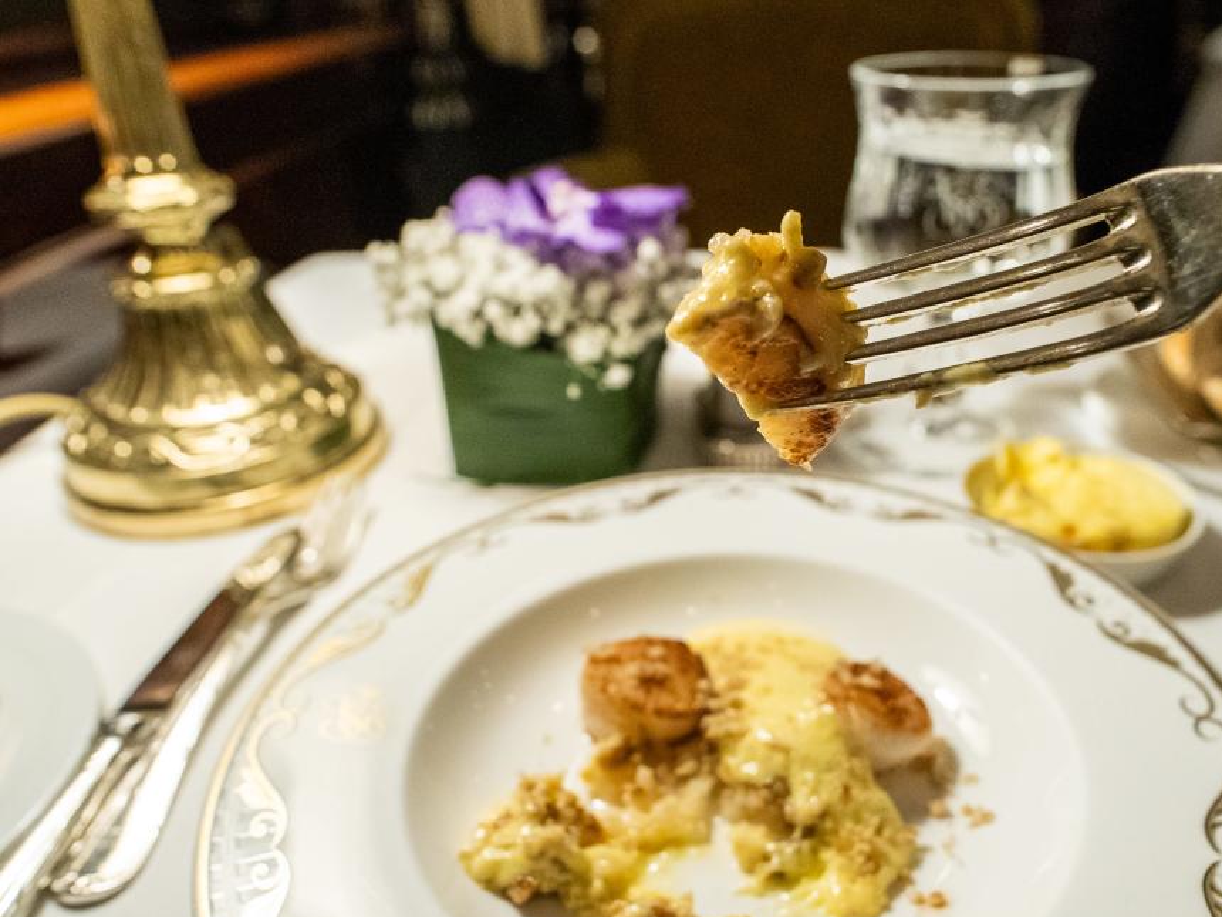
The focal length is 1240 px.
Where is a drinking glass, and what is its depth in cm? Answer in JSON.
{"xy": [956, 171], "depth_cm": 51.5}
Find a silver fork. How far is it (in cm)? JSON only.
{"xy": [195, 708], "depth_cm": 38.4}
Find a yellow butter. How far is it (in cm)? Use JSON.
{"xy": [1077, 498], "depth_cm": 44.4}
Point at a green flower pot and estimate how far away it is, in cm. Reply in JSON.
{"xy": [543, 413], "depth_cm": 49.2}
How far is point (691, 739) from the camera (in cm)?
39.5
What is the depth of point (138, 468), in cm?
47.4
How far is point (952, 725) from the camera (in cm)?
40.5
